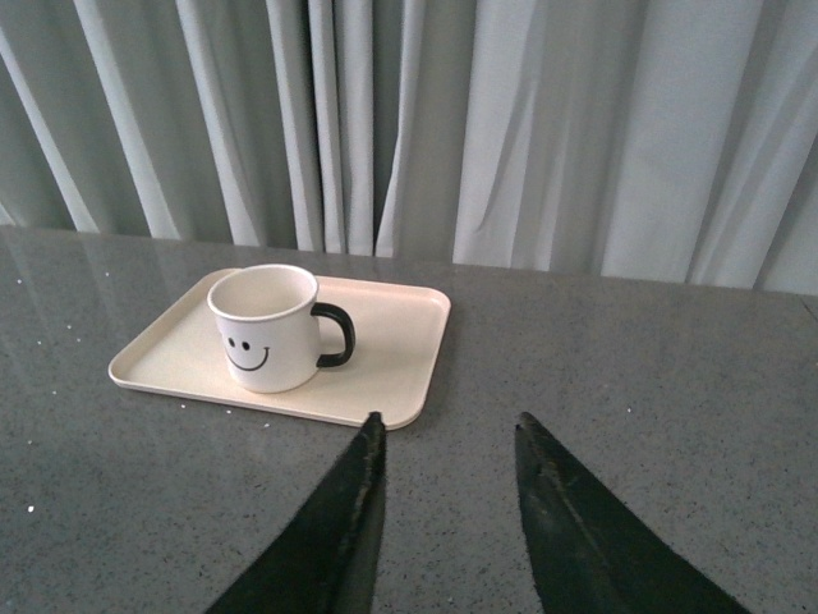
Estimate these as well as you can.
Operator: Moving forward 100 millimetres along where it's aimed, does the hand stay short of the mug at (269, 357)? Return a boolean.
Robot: true
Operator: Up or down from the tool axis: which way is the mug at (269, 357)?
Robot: down
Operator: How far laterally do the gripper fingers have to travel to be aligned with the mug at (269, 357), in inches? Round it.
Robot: 5 inches to the left
